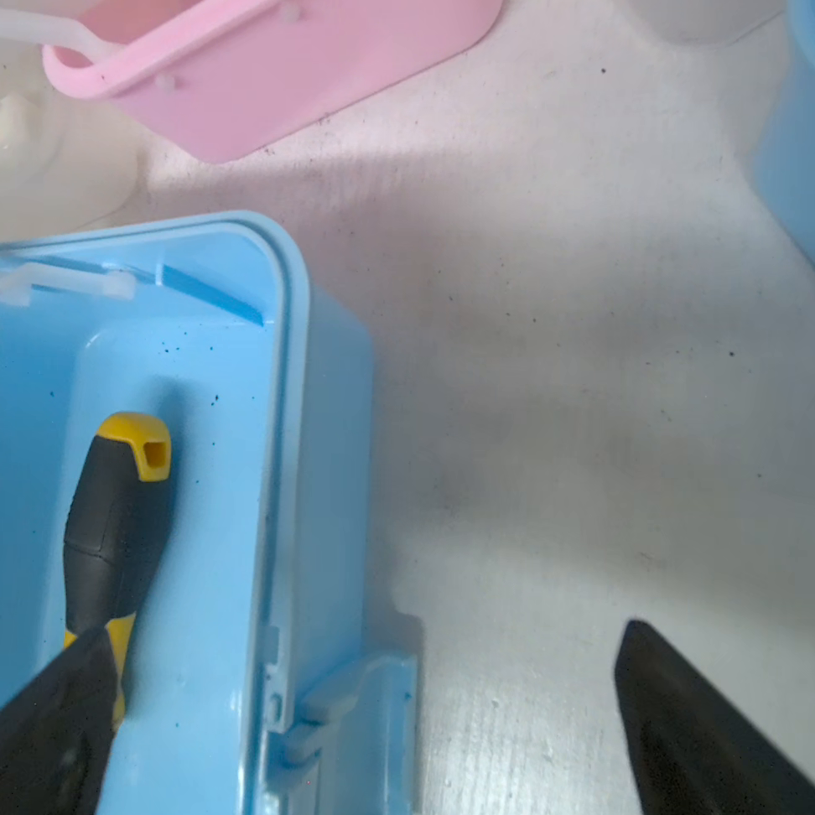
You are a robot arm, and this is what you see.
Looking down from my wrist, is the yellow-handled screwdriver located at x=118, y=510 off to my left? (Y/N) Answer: Y.
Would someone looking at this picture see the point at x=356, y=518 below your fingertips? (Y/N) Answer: N.
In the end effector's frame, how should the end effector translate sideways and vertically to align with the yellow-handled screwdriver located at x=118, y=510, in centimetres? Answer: Left 7.7 centimetres, down 4.5 centimetres.
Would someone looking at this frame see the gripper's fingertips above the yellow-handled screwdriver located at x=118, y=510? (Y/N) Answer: N.
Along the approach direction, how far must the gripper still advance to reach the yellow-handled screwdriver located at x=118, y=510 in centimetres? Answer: Roughly 8.5 centimetres.
